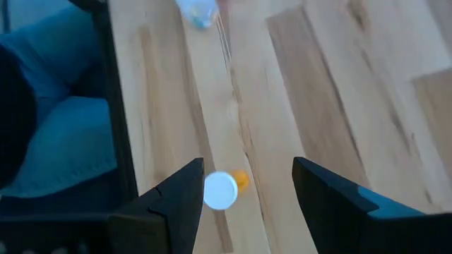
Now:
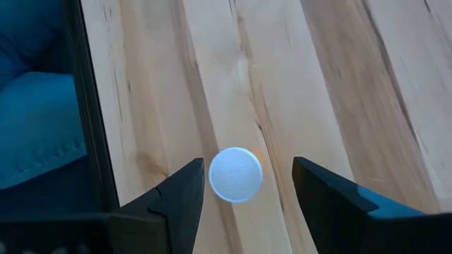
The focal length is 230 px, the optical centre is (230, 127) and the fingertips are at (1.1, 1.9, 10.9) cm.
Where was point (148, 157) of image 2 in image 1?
[163, 175]
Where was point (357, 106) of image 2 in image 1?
[319, 139]
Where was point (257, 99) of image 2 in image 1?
[244, 134]
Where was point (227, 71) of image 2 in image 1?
[223, 112]
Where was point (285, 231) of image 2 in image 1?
[265, 236]
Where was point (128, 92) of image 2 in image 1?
[150, 126]
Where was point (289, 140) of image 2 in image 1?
[268, 164]
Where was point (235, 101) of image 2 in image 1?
[228, 135]
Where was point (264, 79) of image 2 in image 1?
[250, 117]
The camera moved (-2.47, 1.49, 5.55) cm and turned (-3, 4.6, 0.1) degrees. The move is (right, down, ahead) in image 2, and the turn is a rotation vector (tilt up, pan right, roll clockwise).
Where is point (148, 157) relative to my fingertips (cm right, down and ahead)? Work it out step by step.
Match in image 1: (163, 175)
Lens distortion: small
Without the rotation = (163, 175) rotated by (3, -4.6, -0.1) degrees = (143, 164)
Shift in y = 164 - 157 = 7 px, too small to triangulate
Depth by eye ≈ 18.8 cm
Right of the camera = (x - centre x) · depth / focal length = (148 - 230) · 18.8 / 230 = -6.7 cm
Down from the camera = (y - centre y) · depth / focal length = (157 - 127) · 18.8 / 230 = 2.5 cm
Offset = (right, down, depth) - fingertips = (-6.7, 2.5, 18.8) - (1.1, 1.9, 10.9) = (-7.8, 0.6, 7.9) cm
Between the fingers? no
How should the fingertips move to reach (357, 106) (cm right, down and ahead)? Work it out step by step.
Match in image 1: (319, 139)
Lens distortion: small
Without the rotation = (319, 139) rotated by (3, -4.6, -0.1) degrees = (298, 127)
Shift in x = 298 - 357 = -59 px
Pixels from centre = 298 - 230 = 68 px
Depth = (focal length · move right - pixels from centre · move ahead) / shift = (230 · (-2.47) - 68 · 5.55) / (-59) = (-568.1 - 377.4) / (-59) = -945.5 / (-59) = 16.0 cm
Right of the camera = (x - centre x) · depth / focal length = (357 - 230) · 16.0 / 230 = 8.8 cm
Down from the camera = (y - centre y) · depth / focal length = (106 - 127) · 16.0 / 230 = -1.5 cm
Offset = (right, down, depth) - fingertips = (8.8, -1.5, 16.0) - (1.1, 1.9, 10.9) = (7.7, -3.4, 5.1) cm
Between the fingers? no
